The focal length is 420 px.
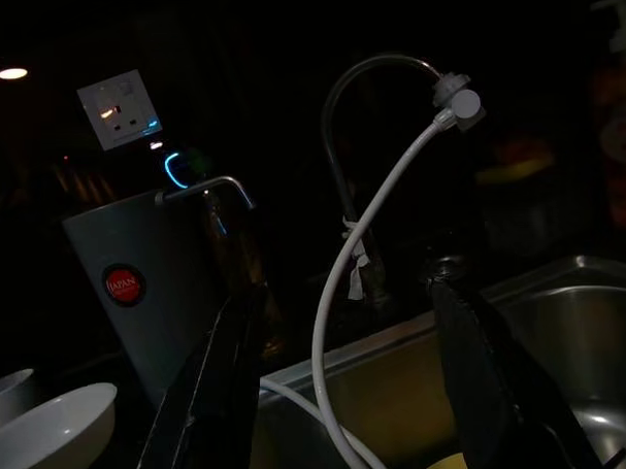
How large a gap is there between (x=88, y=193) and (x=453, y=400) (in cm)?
59.5

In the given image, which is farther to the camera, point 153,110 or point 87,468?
point 153,110

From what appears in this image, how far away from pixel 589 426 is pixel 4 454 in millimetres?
675

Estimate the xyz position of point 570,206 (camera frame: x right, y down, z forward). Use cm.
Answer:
(36.2, -4.0, 57.2)

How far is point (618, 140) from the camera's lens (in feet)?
1.65

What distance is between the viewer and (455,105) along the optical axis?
42.7 centimetres

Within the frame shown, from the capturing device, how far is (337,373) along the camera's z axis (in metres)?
0.51

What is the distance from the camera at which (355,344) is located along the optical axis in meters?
0.53

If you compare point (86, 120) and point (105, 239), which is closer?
point (105, 239)

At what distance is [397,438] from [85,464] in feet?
1.15

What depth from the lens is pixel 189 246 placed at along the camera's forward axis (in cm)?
47.6

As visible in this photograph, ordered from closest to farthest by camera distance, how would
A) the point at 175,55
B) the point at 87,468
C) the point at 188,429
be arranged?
the point at 188,429, the point at 87,468, the point at 175,55

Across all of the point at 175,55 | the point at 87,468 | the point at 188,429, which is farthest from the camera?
the point at 175,55

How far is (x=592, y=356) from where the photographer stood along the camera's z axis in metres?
0.49

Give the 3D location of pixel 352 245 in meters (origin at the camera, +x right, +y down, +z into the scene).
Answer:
(0.042, 0.011, 0.441)

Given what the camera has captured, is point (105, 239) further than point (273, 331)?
No

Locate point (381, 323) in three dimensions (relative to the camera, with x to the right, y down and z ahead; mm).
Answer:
(90, 116, 547)

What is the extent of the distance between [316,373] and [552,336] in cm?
32.3

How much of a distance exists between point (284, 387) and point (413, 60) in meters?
0.41

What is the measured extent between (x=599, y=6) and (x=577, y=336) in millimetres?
394

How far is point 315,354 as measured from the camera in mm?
392

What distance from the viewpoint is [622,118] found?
49.2cm

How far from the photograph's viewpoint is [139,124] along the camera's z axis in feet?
1.84
